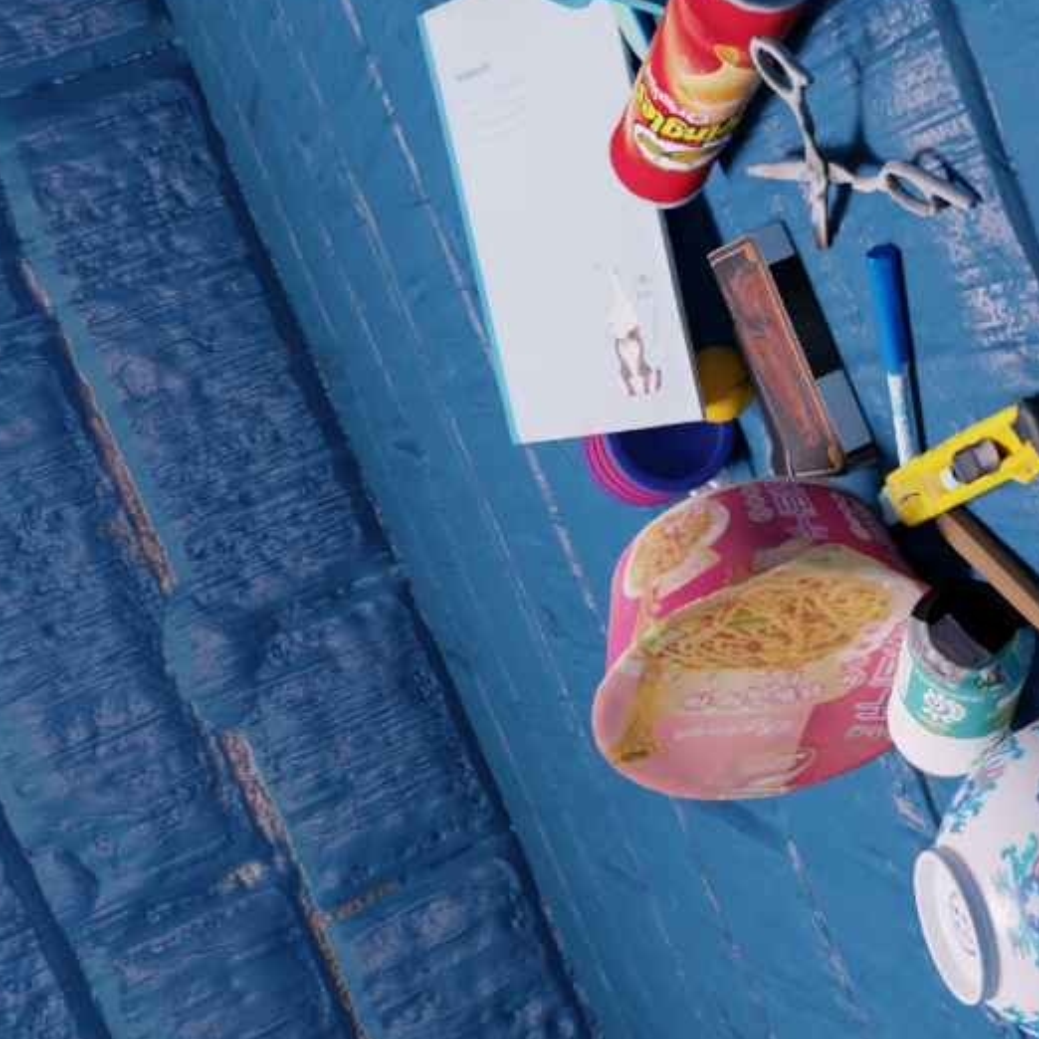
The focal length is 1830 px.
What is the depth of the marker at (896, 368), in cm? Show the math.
Edge pixels: (881, 244), (912, 461)
Real size across the line of sight: about 9.5 cm
Size in the image = sqrt((912 - 881)^2 + (461 - 244)^2) = 219 px
Distance from the camera = focal length * real size / size in the image = 1830 * 9.5 / 219 = 79.4 cm
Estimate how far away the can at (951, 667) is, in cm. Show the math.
Edge pixels: (986, 584), (930, 776)
Real size across the line of sight: about 8.8 cm
Size in the image = sqrt((986 - 930)^2 + (776 - 584)^2) = 200 px
Distance from the camera = focal length * real size / size in the image = 1830 * 8.8 / 200 = 80.5 cm
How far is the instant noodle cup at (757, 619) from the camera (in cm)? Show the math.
Edge pixels: (609, 593), (924, 591)
Real size across the line of sight: about 14.9 cm
Size in the image = sqrt((924 - 609)^2 + (593 - 591)^2) = 315 px
Distance from the camera = focal length * real size / size in the image = 1830 * 14.9 / 315 = 86.6 cm
